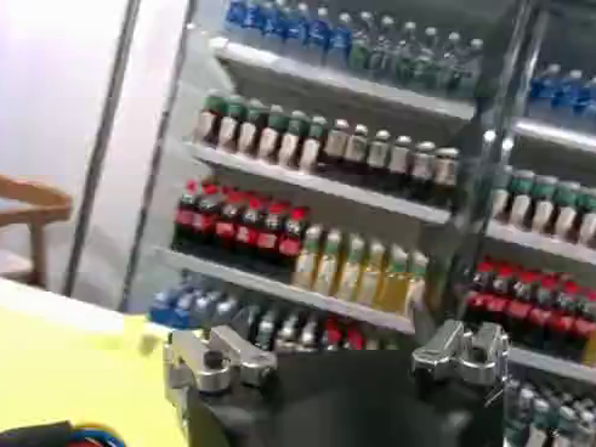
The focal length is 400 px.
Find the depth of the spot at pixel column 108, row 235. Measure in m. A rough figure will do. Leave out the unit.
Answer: 2.01
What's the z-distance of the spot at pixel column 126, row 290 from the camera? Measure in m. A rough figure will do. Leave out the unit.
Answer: 1.29
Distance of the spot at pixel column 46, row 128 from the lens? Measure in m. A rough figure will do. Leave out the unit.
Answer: 2.05
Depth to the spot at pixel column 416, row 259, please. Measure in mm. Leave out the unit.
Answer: 1267
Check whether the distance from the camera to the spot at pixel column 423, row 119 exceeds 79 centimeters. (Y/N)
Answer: Y
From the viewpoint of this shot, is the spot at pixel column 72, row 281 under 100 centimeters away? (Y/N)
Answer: N
